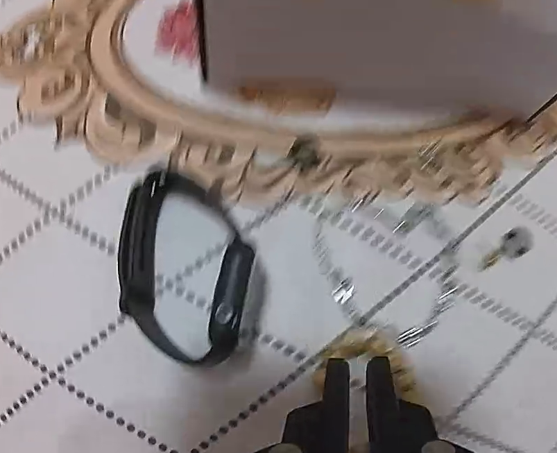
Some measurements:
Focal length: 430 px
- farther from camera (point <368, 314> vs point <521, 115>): point <521, 115>
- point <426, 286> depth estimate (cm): 17
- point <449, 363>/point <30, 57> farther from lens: point <30, 57>
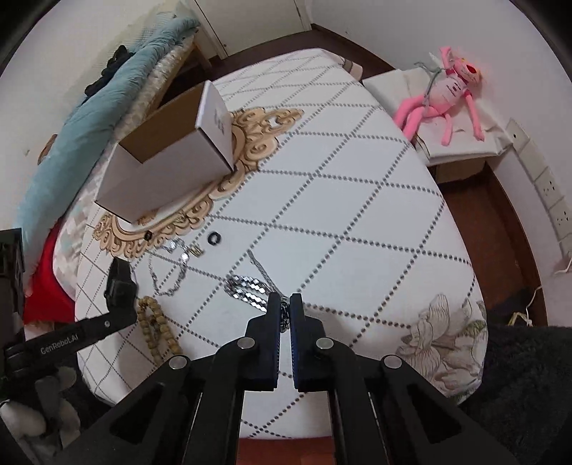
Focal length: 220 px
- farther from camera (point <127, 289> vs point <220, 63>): point <220, 63>
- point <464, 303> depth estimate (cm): 12
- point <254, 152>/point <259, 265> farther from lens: point <254, 152>
